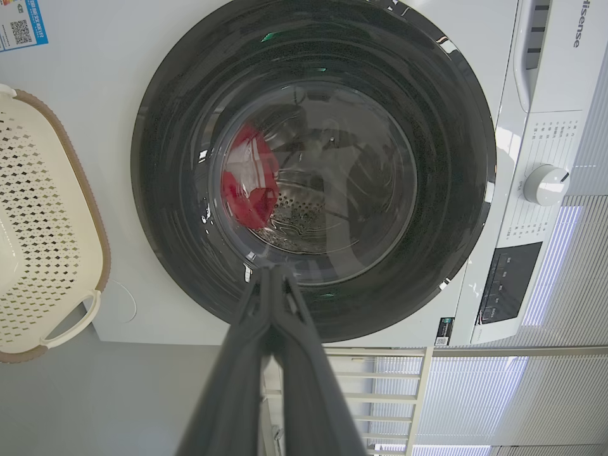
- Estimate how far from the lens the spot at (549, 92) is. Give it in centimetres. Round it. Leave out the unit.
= 36
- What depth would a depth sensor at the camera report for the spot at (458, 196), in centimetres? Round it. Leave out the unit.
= 39
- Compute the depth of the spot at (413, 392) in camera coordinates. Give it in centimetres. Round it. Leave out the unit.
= 154
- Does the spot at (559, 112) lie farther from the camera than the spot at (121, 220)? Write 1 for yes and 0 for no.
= 0
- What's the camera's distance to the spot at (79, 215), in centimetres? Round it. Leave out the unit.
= 42
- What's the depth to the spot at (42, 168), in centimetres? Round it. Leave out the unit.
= 38
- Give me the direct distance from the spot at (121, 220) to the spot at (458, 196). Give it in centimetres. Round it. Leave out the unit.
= 47
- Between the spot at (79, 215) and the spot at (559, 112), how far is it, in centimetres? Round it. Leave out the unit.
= 64
